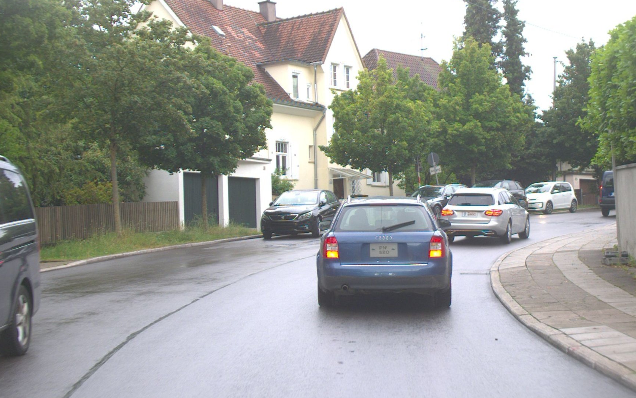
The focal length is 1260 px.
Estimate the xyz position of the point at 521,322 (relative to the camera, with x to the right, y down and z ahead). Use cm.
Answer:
(241, 146, 1502)

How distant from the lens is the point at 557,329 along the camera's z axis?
44.3 feet

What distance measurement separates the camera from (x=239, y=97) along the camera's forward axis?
36.9 m

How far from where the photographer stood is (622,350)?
37.8 feet

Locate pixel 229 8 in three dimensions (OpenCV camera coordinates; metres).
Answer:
(-4.17, -8.94, 59.95)

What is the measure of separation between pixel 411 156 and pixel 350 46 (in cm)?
984

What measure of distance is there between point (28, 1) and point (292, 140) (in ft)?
117

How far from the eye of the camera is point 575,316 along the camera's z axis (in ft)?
48.5

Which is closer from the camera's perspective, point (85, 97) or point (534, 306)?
point (534, 306)

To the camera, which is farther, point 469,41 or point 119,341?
point 469,41

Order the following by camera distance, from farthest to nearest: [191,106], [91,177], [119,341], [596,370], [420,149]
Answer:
1. [420,149]
2. [91,177]
3. [191,106]
4. [119,341]
5. [596,370]

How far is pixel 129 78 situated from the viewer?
1236 inches

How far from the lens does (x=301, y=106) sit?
183 ft

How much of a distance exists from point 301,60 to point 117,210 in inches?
748

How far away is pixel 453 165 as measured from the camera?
180ft

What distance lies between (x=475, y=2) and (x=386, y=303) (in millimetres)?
55340

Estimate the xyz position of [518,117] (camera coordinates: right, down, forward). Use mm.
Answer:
(8970, -3616, 56658)

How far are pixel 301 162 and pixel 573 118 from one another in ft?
56.1

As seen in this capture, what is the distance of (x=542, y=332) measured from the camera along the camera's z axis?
13.8 metres

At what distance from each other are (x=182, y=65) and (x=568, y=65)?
4044cm

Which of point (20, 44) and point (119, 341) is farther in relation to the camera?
point (20, 44)

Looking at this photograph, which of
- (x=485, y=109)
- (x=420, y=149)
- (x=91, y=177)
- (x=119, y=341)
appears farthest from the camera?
(x=485, y=109)

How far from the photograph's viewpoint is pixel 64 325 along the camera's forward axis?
1481 cm
